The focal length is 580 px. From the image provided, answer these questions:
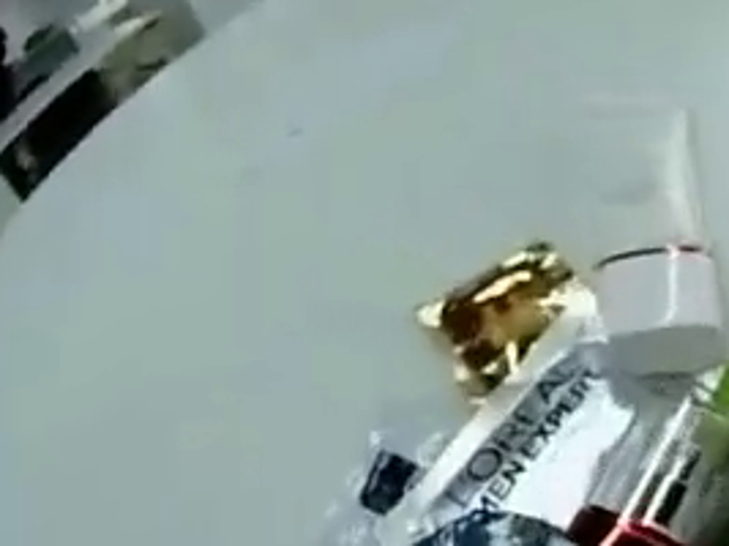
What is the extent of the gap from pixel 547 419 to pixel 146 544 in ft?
0.60

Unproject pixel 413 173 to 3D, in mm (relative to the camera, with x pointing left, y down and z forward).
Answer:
(-25, -55, 321)

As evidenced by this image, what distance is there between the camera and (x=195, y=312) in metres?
0.32

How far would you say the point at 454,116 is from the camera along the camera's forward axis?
351 millimetres

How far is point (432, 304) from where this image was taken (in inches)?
9.58

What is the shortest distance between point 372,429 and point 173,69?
800 mm

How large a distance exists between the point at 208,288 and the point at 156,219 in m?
0.14

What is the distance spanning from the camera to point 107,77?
92.79 inches

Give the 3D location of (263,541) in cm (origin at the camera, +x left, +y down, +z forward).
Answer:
(4.3, 9.7, 20.1)

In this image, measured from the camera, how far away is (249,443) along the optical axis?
237mm

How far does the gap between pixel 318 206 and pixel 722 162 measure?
219 millimetres

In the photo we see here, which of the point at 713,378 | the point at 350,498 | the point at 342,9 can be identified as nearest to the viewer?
the point at 713,378

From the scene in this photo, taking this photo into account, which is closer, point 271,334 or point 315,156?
point 271,334

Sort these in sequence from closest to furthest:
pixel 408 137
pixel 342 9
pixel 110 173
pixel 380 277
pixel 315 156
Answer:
1. pixel 380 277
2. pixel 408 137
3. pixel 315 156
4. pixel 110 173
5. pixel 342 9

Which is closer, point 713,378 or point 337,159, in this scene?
point 713,378

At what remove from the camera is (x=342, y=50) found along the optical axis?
1.748 ft

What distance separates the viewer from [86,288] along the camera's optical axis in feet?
1.41

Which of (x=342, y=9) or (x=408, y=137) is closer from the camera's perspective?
(x=408, y=137)

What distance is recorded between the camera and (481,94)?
359mm

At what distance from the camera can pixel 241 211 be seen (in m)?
0.38

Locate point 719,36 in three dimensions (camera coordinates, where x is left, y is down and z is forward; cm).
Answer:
(-22.2, -17.5, 31.9)

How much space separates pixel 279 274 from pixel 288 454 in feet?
0.37

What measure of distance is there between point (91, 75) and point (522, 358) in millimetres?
2678
